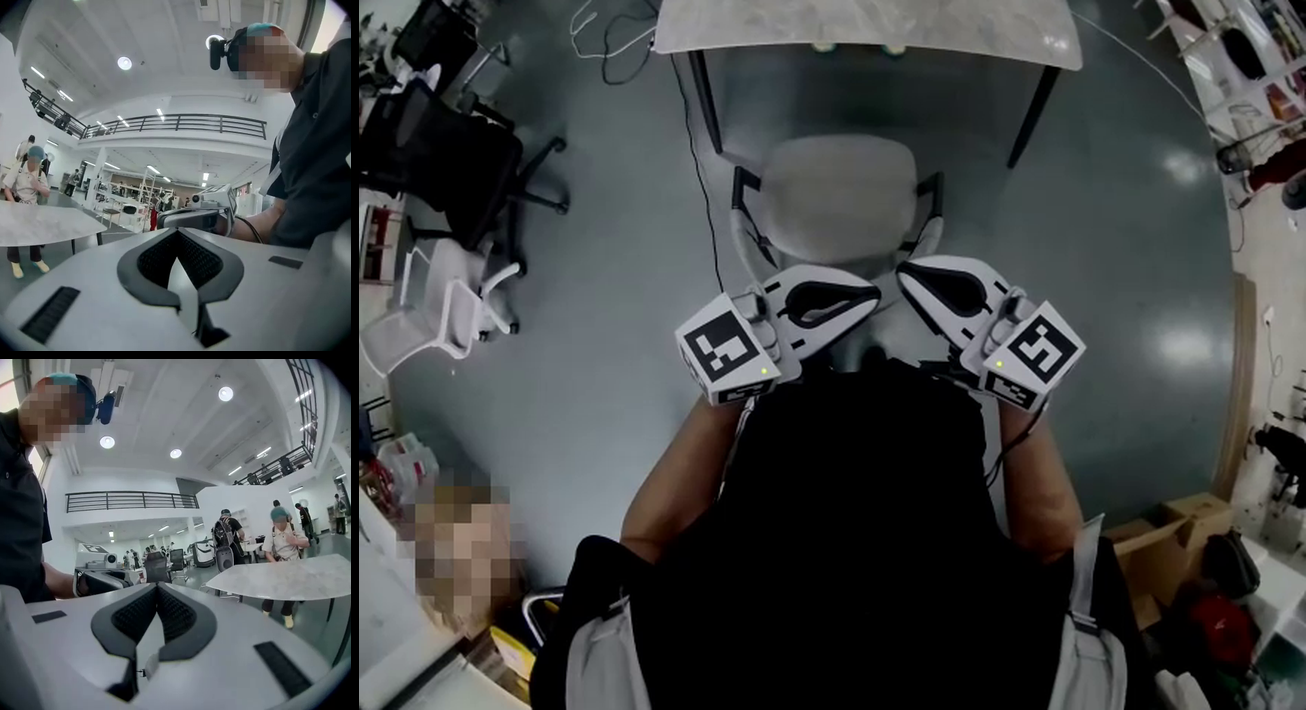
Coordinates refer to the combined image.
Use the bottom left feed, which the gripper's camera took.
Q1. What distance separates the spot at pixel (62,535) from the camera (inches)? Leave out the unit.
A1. 83.9

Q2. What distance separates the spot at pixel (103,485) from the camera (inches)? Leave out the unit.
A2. 121.9

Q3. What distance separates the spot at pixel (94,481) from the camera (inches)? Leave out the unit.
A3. 116.2

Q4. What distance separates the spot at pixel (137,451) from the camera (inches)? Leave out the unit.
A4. 125.6

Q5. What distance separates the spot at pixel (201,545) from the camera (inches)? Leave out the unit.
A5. 165.4

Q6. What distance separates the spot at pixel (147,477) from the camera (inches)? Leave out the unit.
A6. 163.1

